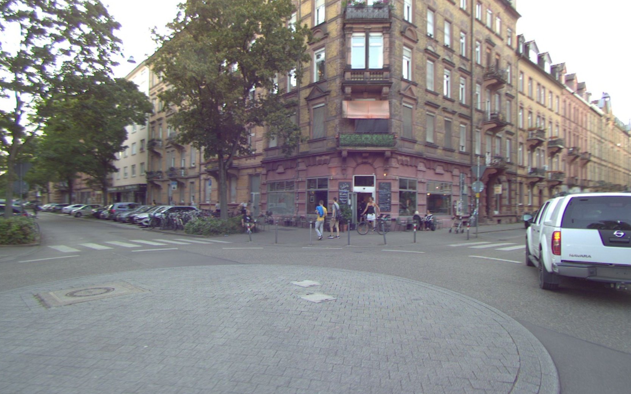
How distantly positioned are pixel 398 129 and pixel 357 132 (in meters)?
2.87

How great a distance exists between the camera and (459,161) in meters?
27.6

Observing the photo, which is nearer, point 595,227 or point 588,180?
point 595,227

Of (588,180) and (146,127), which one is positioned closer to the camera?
(146,127)

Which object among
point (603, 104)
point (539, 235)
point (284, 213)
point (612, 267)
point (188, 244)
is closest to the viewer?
point (612, 267)

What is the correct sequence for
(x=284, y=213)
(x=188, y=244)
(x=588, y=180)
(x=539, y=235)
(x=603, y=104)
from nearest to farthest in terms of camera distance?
(x=539, y=235)
(x=188, y=244)
(x=284, y=213)
(x=588, y=180)
(x=603, y=104)

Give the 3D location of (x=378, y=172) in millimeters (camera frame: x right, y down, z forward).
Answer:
(3582, -1347, 21561)

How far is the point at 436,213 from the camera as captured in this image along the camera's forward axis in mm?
25536

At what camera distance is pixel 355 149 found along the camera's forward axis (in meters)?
21.6

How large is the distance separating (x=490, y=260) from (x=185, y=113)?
15.6 meters

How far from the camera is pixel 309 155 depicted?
23.4m

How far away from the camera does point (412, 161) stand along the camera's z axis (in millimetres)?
23152

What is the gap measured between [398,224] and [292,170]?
307 inches

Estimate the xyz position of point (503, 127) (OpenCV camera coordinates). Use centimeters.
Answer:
(1687, -607, 3395)

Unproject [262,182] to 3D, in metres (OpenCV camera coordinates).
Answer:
(-3.95, -1.03, 27.28)

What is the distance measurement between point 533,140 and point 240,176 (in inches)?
1170

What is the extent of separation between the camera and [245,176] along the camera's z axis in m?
28.9

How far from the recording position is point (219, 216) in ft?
70.6

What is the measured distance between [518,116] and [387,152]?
23125 mm

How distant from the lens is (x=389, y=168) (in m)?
21.6

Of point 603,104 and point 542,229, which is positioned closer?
point 542,229

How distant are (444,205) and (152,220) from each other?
20.0 metres

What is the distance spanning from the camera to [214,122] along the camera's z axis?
2048cm
